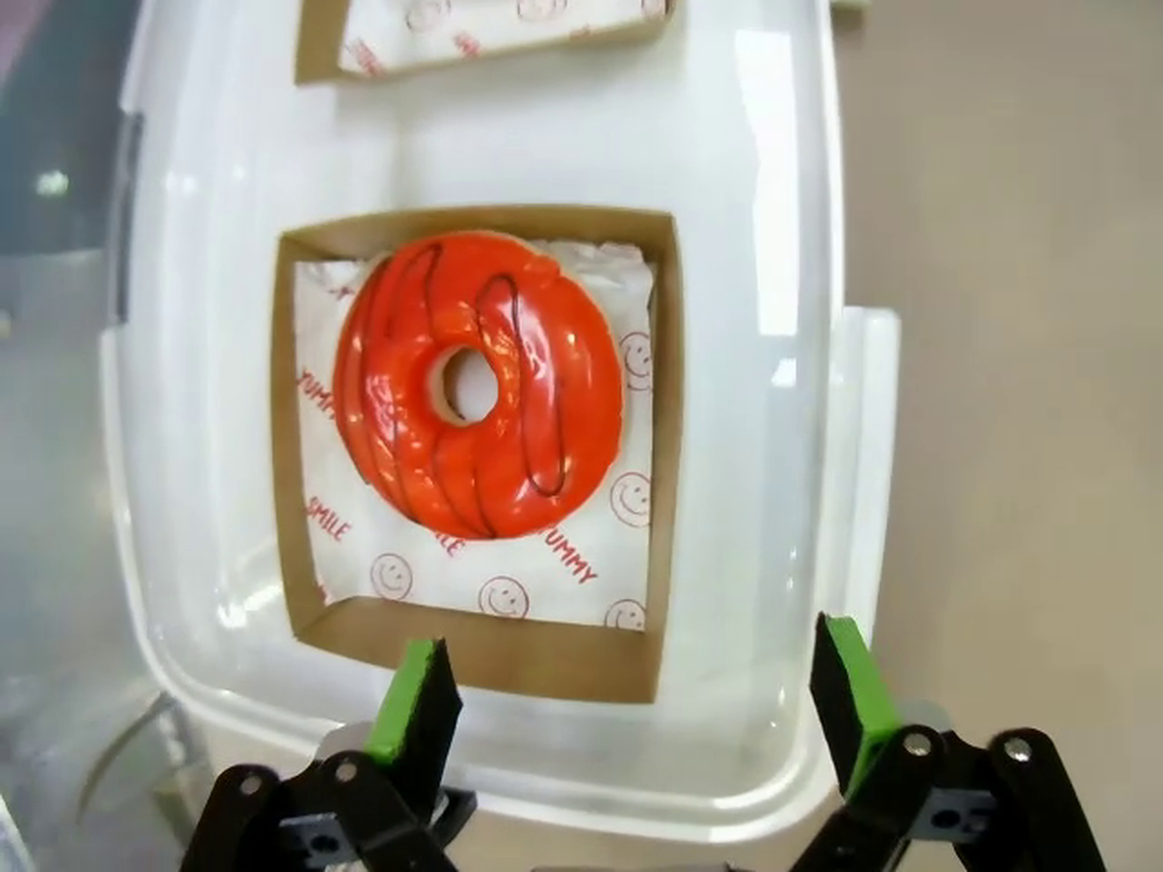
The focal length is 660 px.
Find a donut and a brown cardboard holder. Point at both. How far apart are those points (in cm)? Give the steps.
Donut: at (506, 473), depth ≈ 18.3 cm
Brown cardboard holder: at (567, 662), depth ≈ 21.0 cm
Offset across the image ≈ 6.6 cm
Depth offset = 21.0 − 18.3 = 2.7 cm
Straight-line distance = √(offset across the image² + depth offset²) = √(6.6² + 2.7²) = 7.1 cm
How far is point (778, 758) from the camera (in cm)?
20.2
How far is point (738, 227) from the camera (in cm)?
19.1
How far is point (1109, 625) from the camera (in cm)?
18.1
